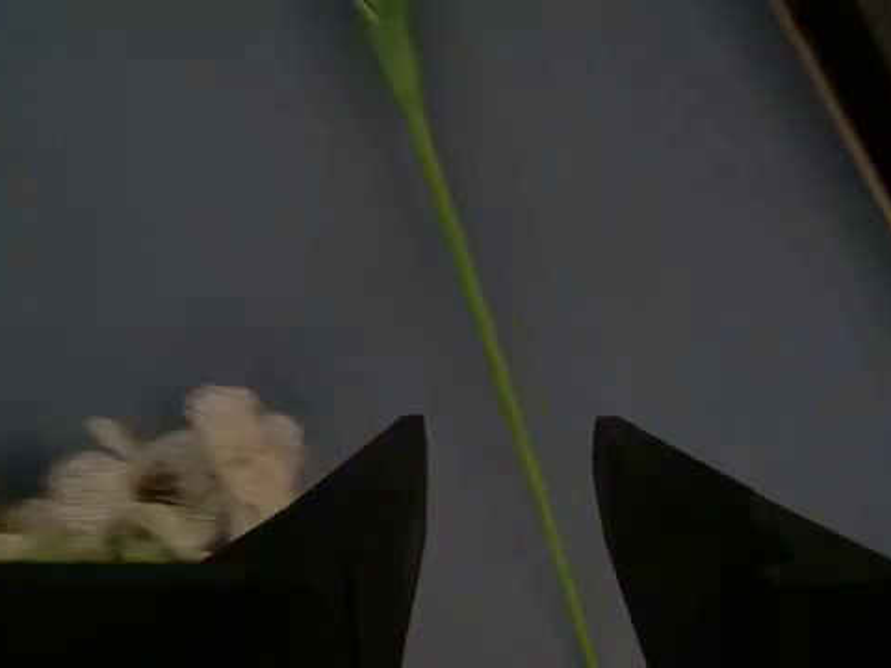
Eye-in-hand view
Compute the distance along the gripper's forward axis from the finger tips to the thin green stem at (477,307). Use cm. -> about 4.1 centimeters
